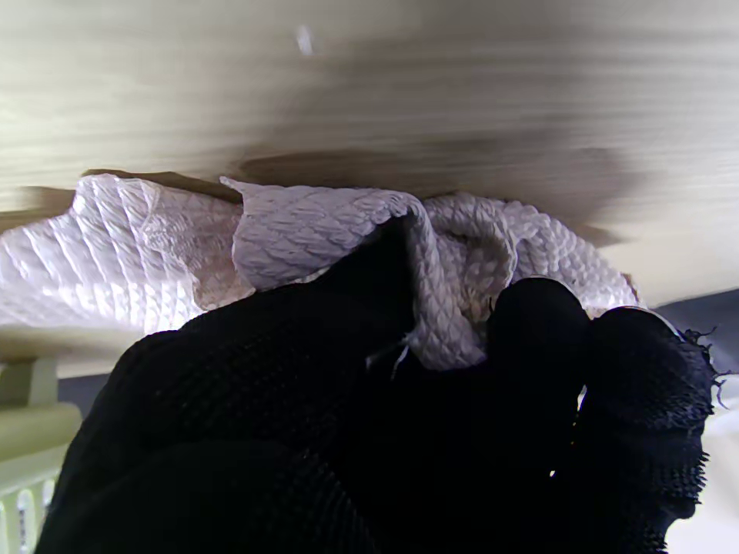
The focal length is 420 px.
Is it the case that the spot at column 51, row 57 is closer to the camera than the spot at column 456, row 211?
yes
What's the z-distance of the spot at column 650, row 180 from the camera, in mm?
101 millimetres
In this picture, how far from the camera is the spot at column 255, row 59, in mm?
47 millimetres
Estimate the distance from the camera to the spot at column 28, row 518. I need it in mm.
206 millimetres
